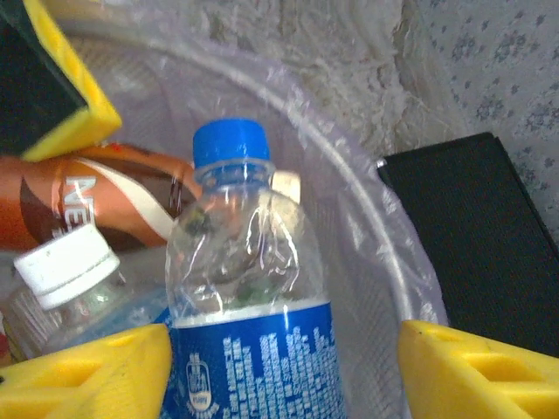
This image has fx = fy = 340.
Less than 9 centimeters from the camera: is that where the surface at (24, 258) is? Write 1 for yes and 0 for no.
0
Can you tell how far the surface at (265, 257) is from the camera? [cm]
Somewhere near 10.9 centimeters.
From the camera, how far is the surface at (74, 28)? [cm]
I'd say 14.0 centimeters.
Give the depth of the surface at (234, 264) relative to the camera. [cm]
Close to 10.7 centimeters.
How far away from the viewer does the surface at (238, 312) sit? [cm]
It's 9.9 centimeters away.
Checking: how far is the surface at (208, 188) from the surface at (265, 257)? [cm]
I'd say 3.4 centimeters.
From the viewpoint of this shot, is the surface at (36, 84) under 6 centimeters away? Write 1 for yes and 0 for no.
0
